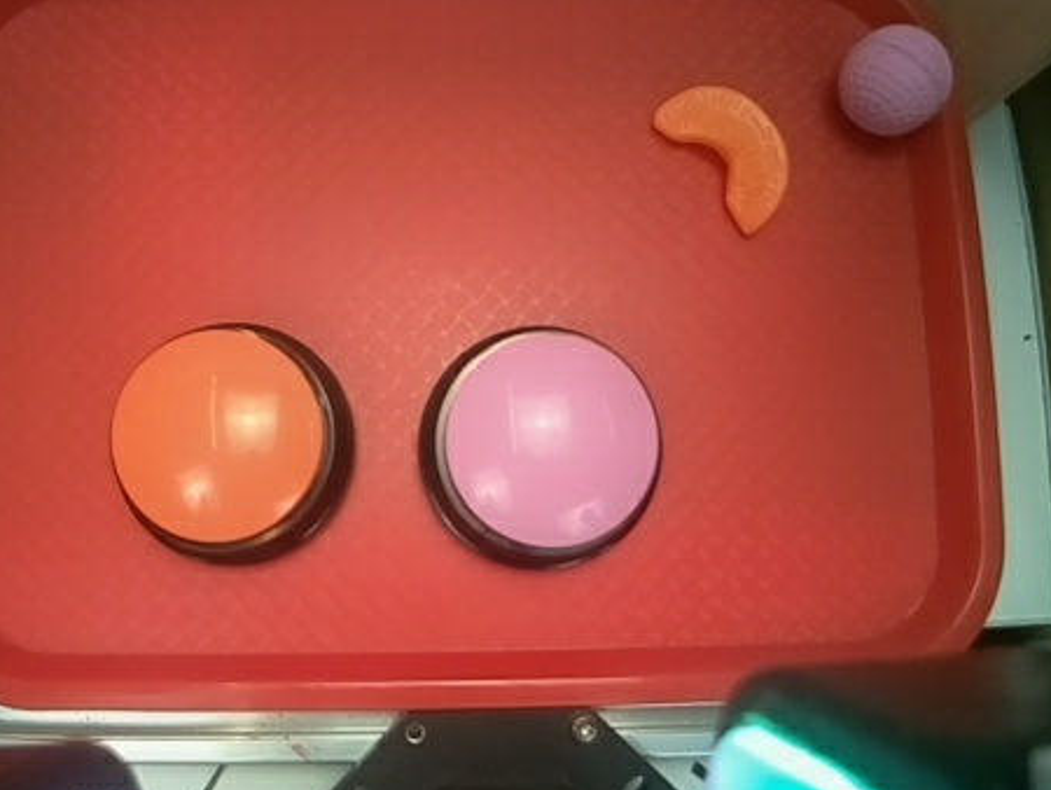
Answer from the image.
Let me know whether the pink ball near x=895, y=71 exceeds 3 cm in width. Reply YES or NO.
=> YES.
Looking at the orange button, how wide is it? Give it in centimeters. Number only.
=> 8.1
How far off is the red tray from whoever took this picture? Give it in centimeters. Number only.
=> 29.3
